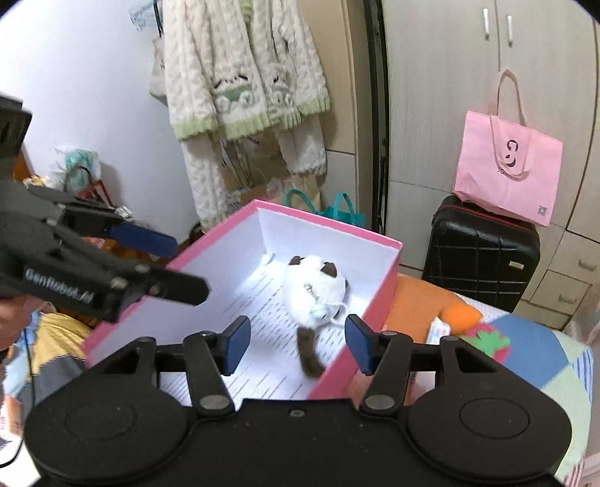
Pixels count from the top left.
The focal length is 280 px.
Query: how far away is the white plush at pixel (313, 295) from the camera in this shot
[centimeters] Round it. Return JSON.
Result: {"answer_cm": 30}
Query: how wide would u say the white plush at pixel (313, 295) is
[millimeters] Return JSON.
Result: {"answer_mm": 71}
